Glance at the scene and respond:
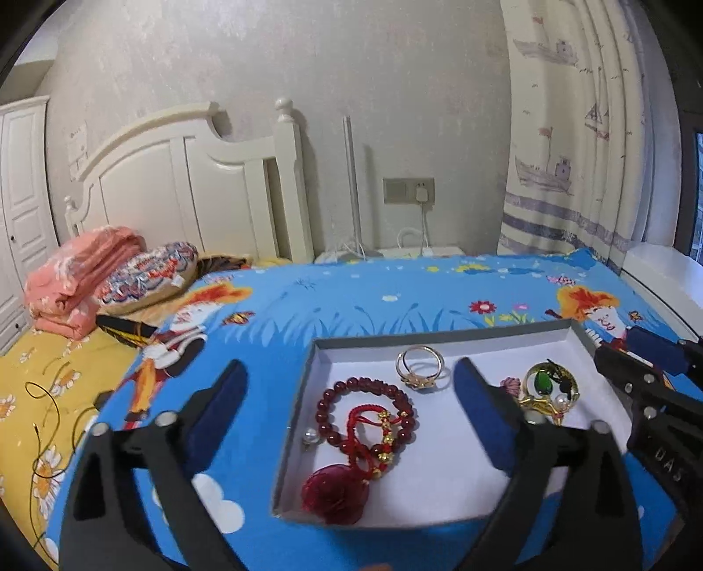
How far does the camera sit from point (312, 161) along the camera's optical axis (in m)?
0.84

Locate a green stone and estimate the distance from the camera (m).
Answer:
[545,384], 0.190 m

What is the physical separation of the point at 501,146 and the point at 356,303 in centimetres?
83.2

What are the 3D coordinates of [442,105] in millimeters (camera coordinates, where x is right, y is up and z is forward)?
(303, 610, 710)

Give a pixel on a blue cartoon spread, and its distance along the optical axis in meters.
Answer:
(352, 299), 0.377 meters

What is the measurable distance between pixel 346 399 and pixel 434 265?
29.5 cm

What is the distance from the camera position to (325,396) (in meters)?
0.22

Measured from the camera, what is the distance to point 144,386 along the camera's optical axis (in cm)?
23.6

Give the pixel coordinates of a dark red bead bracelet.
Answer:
(325,406)

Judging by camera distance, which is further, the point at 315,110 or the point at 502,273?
the point at 315,110

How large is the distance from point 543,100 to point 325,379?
30.72 inches

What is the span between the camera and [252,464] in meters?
0.17

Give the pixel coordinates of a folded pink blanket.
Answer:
(79, 272)

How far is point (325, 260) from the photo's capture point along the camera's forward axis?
91.5cm

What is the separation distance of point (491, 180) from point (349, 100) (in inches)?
22.16

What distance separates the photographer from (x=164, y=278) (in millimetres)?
604

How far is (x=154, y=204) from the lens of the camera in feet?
2.91

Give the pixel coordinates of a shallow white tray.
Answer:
(444, 347)

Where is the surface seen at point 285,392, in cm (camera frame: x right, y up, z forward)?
(-6.2, -9.8, 24.1)

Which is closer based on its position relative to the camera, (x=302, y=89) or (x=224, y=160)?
(x=302, y=89)

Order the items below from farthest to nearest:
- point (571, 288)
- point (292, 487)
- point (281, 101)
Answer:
point (281, 101) → point (571, 288) → point (292, 487)

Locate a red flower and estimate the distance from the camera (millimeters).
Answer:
(332, 492), 131 millimeters

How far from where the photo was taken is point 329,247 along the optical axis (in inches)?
38.53
